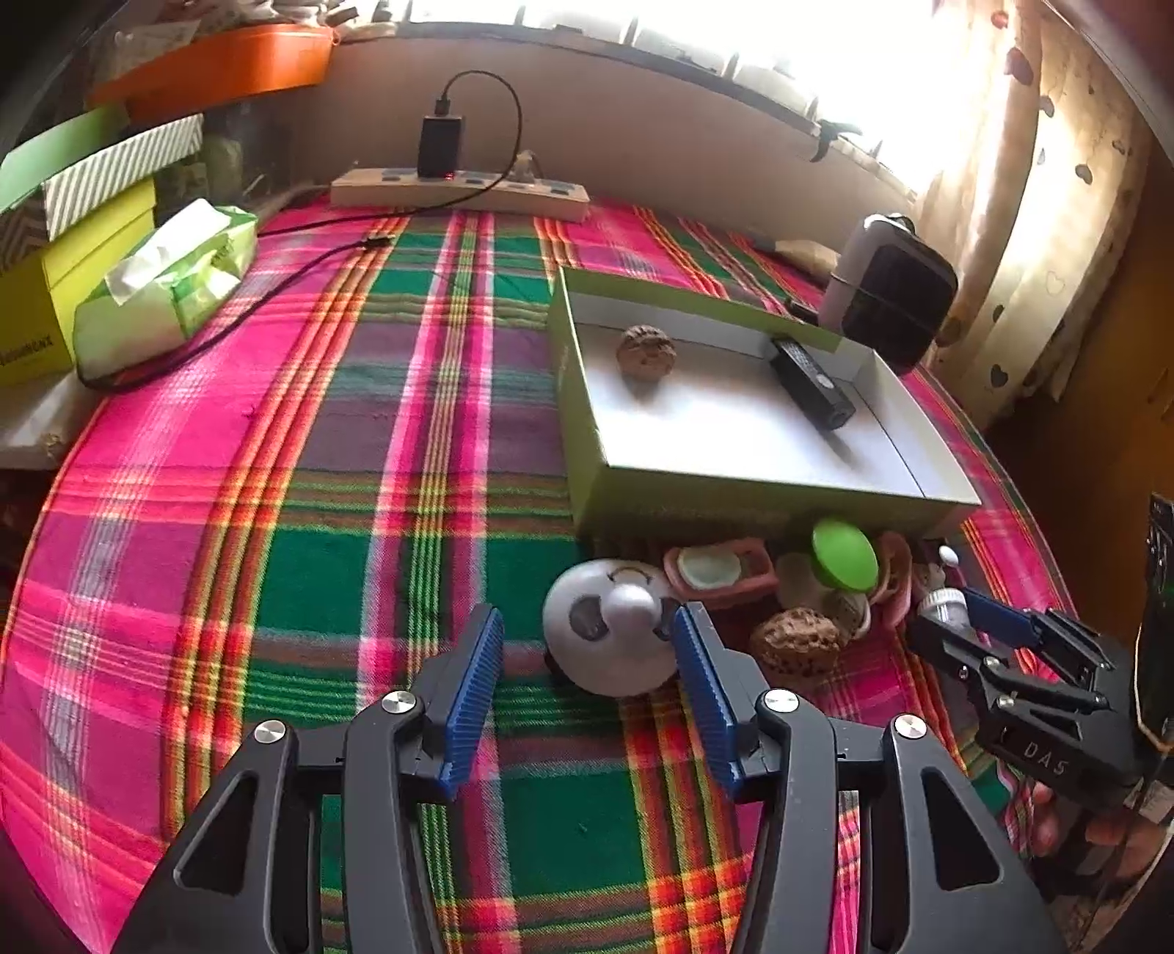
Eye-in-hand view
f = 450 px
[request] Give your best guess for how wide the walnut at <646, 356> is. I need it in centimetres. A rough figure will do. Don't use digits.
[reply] Three centimetres.
